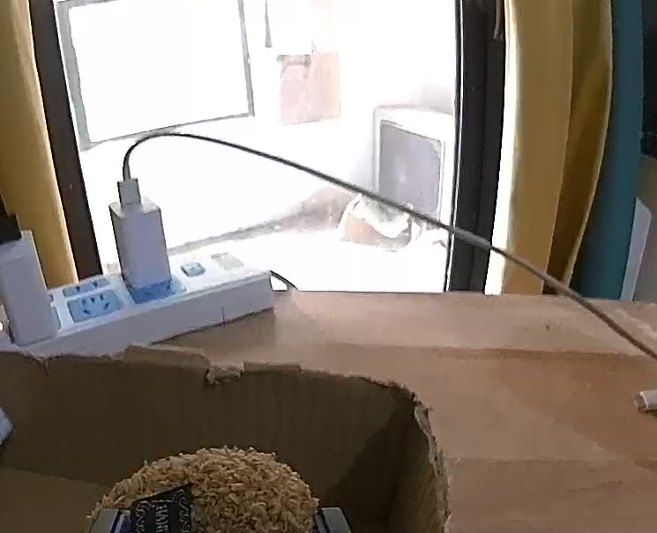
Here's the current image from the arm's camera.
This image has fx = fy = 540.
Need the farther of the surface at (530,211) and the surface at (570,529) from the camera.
the surface at (530,211)

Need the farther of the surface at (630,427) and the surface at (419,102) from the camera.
the surface at (419,102)

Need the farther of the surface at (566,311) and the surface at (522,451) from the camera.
the surface at (566,311)

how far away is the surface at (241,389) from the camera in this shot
18.9 cm

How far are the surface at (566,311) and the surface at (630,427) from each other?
12.5 cm

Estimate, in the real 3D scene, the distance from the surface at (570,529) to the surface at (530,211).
71.6 cm

